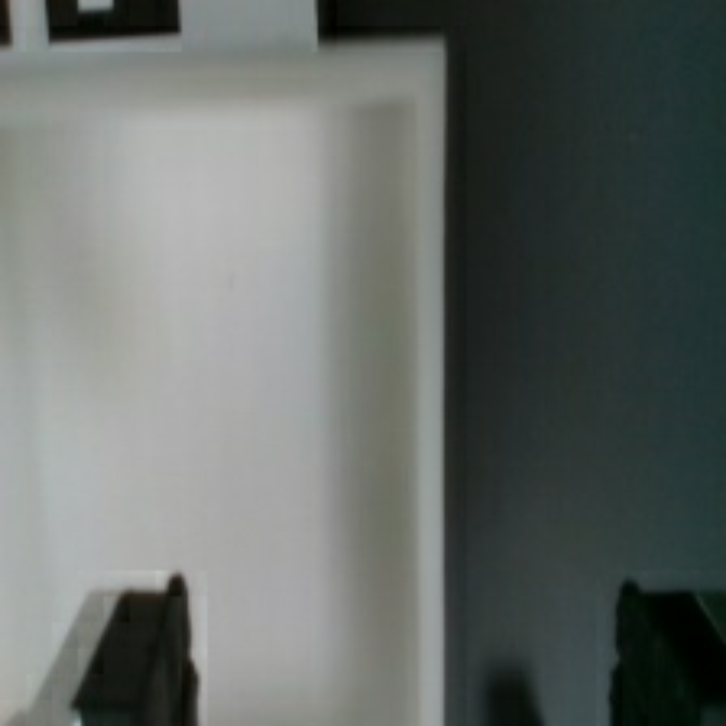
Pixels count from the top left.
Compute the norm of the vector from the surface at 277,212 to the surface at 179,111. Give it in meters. I get 0.041 meters.
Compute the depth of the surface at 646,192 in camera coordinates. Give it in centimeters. 20.5 centimeters, roughly.
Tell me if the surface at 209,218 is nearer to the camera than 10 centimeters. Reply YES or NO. NO.
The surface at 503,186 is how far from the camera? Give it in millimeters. 202 millimeters, roughly.
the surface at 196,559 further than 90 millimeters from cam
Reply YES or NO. YES.
